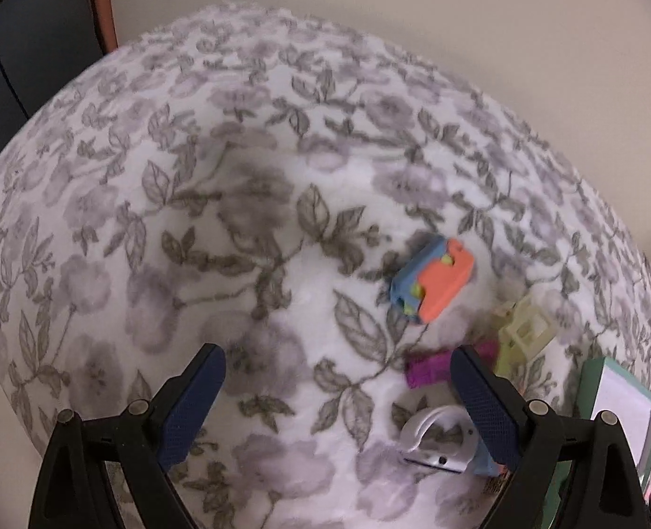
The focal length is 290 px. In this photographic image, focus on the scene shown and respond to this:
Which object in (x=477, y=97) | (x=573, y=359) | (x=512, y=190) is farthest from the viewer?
(x=477, y=97)

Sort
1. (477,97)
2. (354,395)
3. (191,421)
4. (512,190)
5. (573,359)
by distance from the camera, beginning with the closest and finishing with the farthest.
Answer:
(191,421), (354,395), (573,359), (512,190), (477,97)

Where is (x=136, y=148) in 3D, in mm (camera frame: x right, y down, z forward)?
(-194, -119, 233)

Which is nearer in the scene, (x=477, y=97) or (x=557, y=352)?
(x=557, y=352)

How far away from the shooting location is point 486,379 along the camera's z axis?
0.08 metres

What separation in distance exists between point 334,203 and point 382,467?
0.663ft

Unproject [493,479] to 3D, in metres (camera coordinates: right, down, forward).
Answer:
(0.132, 0.171, 0.152)

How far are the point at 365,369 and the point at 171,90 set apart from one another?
37.0 cm

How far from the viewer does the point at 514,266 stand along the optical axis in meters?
0.23

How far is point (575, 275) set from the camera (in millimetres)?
239

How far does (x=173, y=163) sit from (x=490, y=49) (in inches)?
18.30

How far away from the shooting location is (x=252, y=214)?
0.714 feet

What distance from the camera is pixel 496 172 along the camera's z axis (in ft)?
0.90

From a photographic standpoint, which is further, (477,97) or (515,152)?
(477,97)

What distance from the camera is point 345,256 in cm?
21.4

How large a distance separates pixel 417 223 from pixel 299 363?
148 millimetres

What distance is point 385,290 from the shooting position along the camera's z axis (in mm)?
208

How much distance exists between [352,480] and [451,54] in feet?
1.81

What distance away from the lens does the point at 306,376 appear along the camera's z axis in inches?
7.04

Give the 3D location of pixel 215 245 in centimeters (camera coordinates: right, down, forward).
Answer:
(-8.2, -1.4, 20.5)

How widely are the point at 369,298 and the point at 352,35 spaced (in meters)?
0.44

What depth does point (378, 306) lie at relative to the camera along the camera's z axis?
0.20 m

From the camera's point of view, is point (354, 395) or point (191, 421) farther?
point (354, 395)
